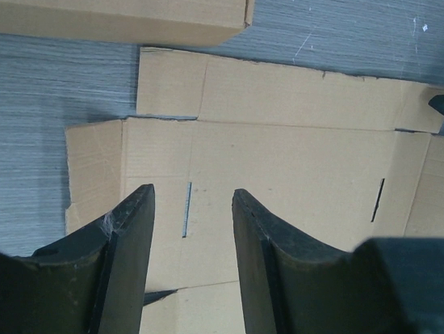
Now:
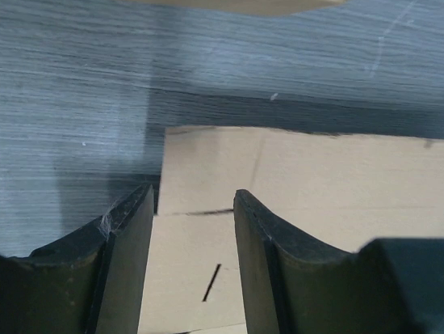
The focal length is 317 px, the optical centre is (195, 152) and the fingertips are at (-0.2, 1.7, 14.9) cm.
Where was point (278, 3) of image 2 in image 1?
[206, 34]
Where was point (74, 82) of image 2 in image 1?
[71, 100]
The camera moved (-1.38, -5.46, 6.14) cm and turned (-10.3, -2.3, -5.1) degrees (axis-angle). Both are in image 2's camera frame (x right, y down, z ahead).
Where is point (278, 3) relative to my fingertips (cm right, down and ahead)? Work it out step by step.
In image 1: (206, 34)
Lens distortion: small
Corrected for the turn = (206, 34) rotated by (10.3, 2.3, 5.1) degrees = (234, -35)
Parallax in x = 234 - 278 = -44 px
Pixels from centre = 234 - 195 = 39 px
Depth = (focal length · move right - pixels from centre · move ahead) / parallax = (317 · (-1.38) - 39 · 6.14) / (-44) = (-437.46 - 239.46) / (-44) = -676.92 / (-44) = 15.4 cm
Right of the camera = (x - centre x) · depth / focal length = (278 - 195) · 15.4 / 317 = 4.0 cm
Down from the camera = (y - centre y) · depth / focal length = (3 - 152) · 15.4 / 317 = -7.2 cm
From the fingertips = (right, down, depth) - fingertips = (4.0, -7.2, 15.4) - (-0.2, 1.7, 14.9) = (4.2, -8.9, 0.5) cm
Between the fingers? no
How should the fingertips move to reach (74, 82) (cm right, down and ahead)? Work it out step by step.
In image 1: (71, 100)
Lens distortion: small
Corrected for the turn = (71, 100) rotated by (10.3, 2.3, 5.1) degrees = (88, 29)
Parallax in y = 29 - 82 = -53 px
Pixels from centre = 29 - 152 = -123 px
Depth = (focal length · move down - pixels from centre · move ahead) / parallax = (317 · (-5.46) - (-123) · 6.14) / (-53) = (-1730.82 - (-755.22)) / (-53) = -975.6 / (-53) = 18.4 cm
Right of the camera = (x - centre x) · depth / focal length = (74 - 195) · 18.4 / 317 = -7.0 cm
Down from the camera = (y - centre y) · depth / focal length = (82 - 152) · 18.4 / 317 = -4.1 cm
From the fingertips = (right, down, depth) - fingertips = (-7.0, -4.1, 18.4) - (-0.2, 1.7, 14.9) = (-6.8, -5.8, 3.5) cm
Between the fingers? no
